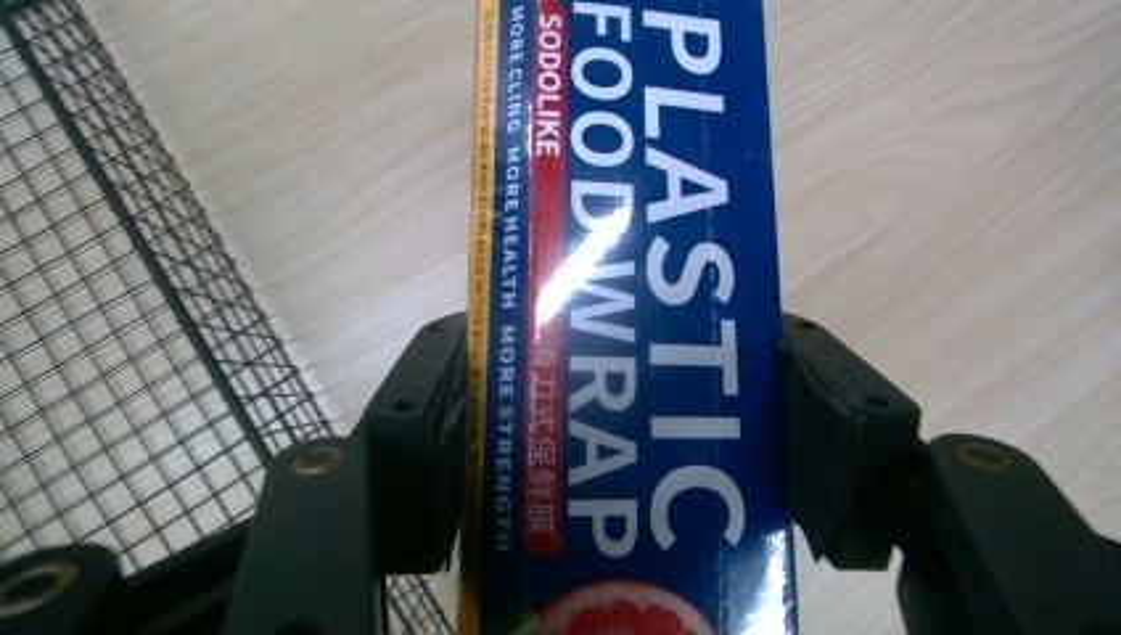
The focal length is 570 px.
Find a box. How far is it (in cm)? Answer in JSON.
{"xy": [627, 517], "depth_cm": 7.0}
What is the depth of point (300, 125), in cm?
24.6
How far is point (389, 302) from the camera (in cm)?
24.2
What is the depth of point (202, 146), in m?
0.241
